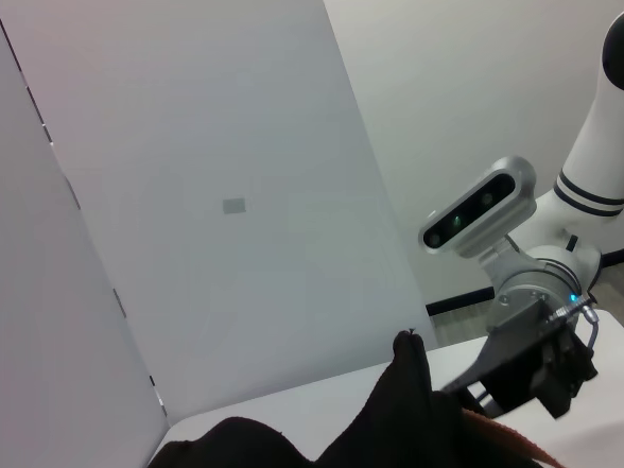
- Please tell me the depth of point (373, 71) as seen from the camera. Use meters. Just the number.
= 2.179
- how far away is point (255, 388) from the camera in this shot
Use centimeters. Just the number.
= 93.2
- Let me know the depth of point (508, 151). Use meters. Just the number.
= 2.238
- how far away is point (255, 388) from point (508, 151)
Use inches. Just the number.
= 62.6
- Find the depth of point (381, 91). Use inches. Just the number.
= 86.4
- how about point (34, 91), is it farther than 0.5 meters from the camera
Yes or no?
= Yes.
